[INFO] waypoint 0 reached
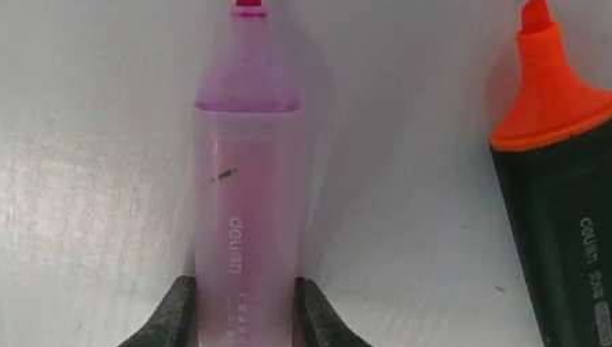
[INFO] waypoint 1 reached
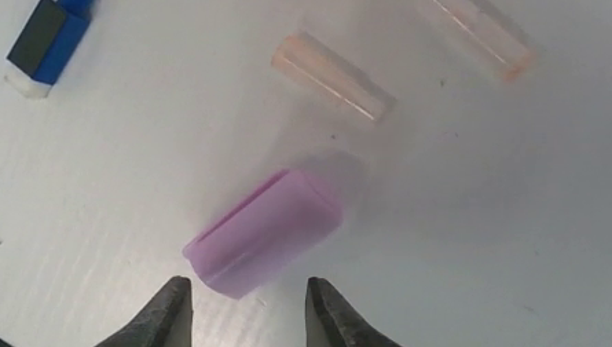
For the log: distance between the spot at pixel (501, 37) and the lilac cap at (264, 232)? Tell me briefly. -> approx 81 mm
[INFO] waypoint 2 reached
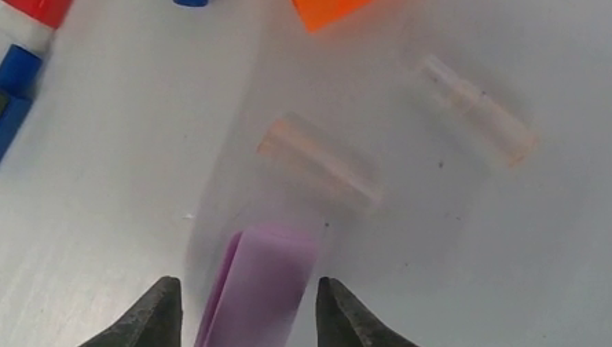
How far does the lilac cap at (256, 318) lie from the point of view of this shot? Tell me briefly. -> 144 mm or so.
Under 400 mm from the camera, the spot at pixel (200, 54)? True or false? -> true
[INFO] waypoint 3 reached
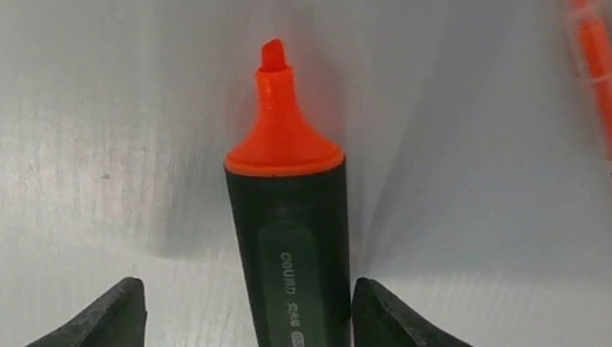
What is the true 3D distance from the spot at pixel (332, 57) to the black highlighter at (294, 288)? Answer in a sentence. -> My estimate is 53 mm.
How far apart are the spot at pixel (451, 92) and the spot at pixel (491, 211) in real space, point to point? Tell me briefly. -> 32 mm
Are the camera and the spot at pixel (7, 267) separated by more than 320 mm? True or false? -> false
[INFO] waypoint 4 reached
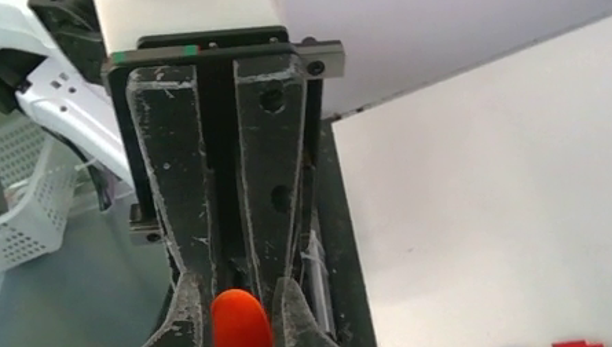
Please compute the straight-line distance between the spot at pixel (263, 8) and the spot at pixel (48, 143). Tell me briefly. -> approx 677 mm
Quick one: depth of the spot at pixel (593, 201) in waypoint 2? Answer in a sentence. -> It's 151 mm away.
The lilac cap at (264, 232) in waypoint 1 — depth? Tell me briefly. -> Roughly 169 mm.
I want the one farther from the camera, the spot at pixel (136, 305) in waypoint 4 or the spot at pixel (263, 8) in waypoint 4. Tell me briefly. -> the spot at pixel (136, 305) in waypoint 4
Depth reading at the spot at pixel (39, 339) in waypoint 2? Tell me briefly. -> Looks like 159 mm.
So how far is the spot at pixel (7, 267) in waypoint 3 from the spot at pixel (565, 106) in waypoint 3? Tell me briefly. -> Somewhere around 149 mm.
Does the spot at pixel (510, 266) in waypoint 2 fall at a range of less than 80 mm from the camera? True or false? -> false
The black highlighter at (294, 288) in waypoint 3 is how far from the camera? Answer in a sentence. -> The depth is 137 mm.
